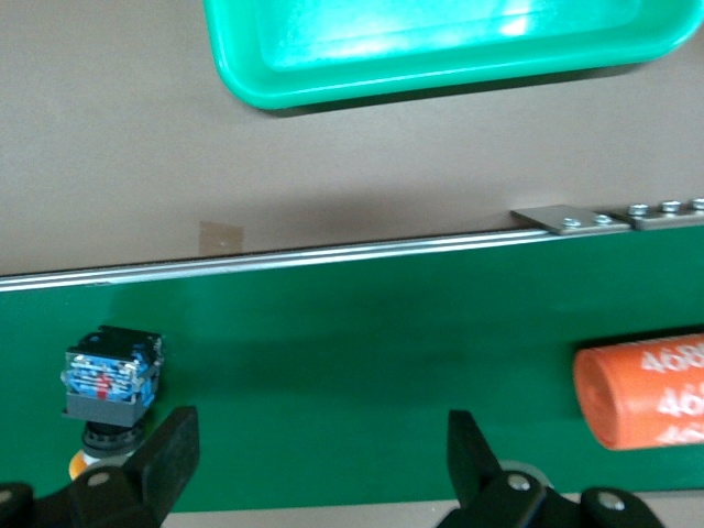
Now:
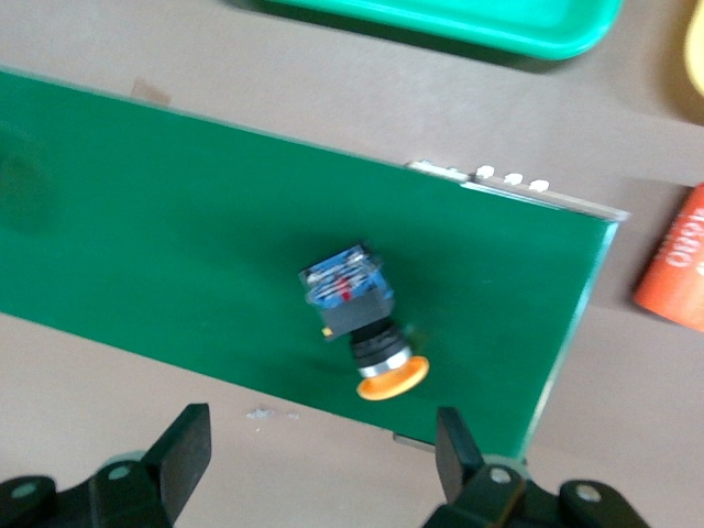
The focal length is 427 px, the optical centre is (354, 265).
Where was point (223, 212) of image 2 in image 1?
[373, 345]
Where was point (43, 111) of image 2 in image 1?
[149, 308]
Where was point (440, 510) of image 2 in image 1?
on the gripper
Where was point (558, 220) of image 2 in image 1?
out of view
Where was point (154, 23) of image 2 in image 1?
[200, 161]
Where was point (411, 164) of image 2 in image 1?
[515, 210]
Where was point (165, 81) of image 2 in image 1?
[230, 214]
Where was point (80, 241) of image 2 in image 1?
[228, 419]
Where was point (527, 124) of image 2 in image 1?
[624, 131]
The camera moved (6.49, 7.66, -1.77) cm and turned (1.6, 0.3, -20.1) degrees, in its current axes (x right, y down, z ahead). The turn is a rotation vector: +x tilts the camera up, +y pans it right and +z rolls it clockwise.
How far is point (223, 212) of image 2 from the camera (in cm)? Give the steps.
Same point in image 1: (373, 345)
Lens distortion: small
With the camera's turn undone = (373, 345) rotated by (-1.6, -0.3, 20.1) degrees = (340, 358)
Parallax in y = 358 - 212 = 146 px
Pixels from centre = 358 - 265 = 93 px
Depth = (focal length × move down - pixels from centre × move ahead) / parallax = (427 × 7.66 - 93 × (-1.77)) / 146 = (3270.82 - (-164.61)) / 146 = 3435.43 / 146 = 23.5 cm
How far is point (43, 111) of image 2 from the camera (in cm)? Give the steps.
Same point in image 1: (149, 308)
Lens distortion: small
With the camera's turn undone = (149, 308) rotated by (-1.6, -0.3, 20.1) degrees = (142, 246)
Parallax in y = 246 - 111 = 135 px
Pixels from centre = 246 - 265 = -19 px
Depth = (focal length × move down - pixels from centre × move ahead) / parallax = (427 × 7.66 - (-19) × (-1.77)) / 135 = (3270.82 - 33.63) / 135 = 3237.19 / 135 = 24.0 cm
